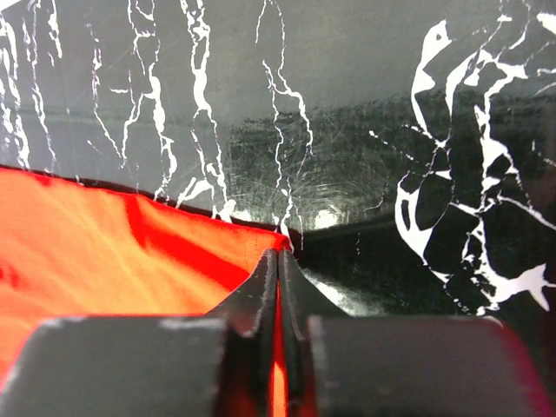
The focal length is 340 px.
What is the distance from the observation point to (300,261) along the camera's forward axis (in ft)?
0.500

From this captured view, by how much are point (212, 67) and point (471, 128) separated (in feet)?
0.376

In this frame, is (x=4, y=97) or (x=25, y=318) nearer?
(x=4, y=97)

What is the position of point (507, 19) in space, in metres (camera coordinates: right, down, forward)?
(0.067, -0.057, 0.099)

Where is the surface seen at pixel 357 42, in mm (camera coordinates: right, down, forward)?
(28, -62, 123)

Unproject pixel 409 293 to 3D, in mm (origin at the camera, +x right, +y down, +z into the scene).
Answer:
(49, 31, 129)

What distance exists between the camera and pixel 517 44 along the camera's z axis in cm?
9.9

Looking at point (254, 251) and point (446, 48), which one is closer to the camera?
point (446, 48)

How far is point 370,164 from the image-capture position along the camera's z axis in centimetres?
12.8

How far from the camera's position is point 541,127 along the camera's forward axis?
99 millimetres

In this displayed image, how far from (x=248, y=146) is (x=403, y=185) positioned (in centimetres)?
7.1

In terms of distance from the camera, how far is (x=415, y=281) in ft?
0.417

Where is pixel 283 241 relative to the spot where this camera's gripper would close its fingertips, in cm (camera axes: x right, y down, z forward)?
(0.3, -0.6, 0.5)

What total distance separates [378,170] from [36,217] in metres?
0.273

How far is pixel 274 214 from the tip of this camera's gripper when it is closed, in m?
0.020

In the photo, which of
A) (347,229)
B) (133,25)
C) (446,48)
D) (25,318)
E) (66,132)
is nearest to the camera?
(446,48)

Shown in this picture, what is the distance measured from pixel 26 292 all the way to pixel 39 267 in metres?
0.044

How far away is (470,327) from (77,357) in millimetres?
38

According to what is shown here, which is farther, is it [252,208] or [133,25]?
[133,25]

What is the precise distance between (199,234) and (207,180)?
0.029m

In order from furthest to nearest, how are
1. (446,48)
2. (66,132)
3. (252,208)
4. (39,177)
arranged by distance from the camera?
(39,177), (66,132), (252,208), (446,48)

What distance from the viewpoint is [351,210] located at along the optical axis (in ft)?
0.445

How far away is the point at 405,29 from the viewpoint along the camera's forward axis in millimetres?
114

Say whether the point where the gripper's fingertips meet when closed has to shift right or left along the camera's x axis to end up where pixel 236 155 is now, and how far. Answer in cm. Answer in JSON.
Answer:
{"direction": "left", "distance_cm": 1.9}

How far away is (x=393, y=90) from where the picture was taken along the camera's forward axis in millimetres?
119

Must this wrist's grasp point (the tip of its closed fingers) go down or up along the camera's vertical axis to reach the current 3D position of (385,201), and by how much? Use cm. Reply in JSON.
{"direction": "up", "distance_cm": 2.3}

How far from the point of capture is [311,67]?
13.4 centimetres
